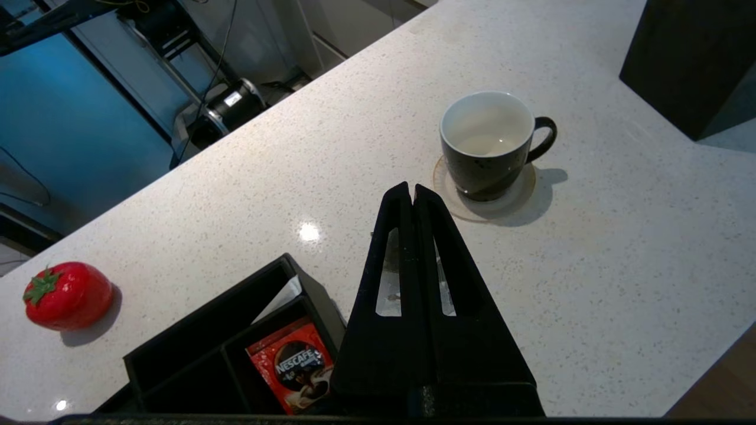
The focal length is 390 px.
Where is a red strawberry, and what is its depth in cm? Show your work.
Position in the image: (68, 294)
Opposite edges: (64, 263), (74, 330)
Span in pixels = sqrt((74 - 64)^2 + (330 - 263)^2) = 68 px
Actual span: about 7.6 cm
Distance = focal length * actual span / span in pixels = 390 * 7.6 / 68 = 43.6 cm
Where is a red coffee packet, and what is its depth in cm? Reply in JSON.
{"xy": [293, 363], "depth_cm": 32.9}
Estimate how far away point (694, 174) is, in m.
0.408
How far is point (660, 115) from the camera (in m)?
0.456
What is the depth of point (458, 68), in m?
0.569
